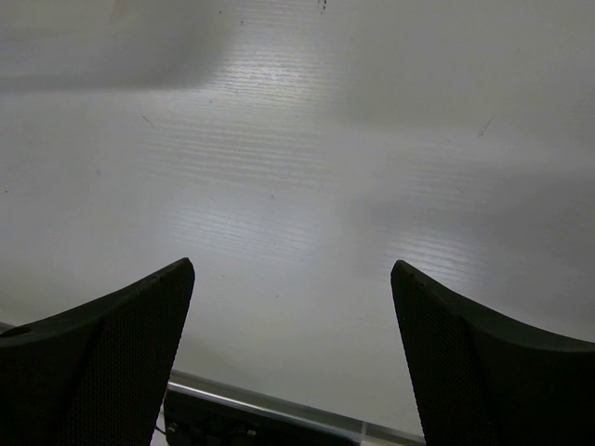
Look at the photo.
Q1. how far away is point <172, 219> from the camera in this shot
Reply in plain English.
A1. It's about 30.9 cm away.

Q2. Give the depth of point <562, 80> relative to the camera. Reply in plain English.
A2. Roughly 21.1 cm.

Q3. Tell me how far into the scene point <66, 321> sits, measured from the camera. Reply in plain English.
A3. 8.3 cm or so.

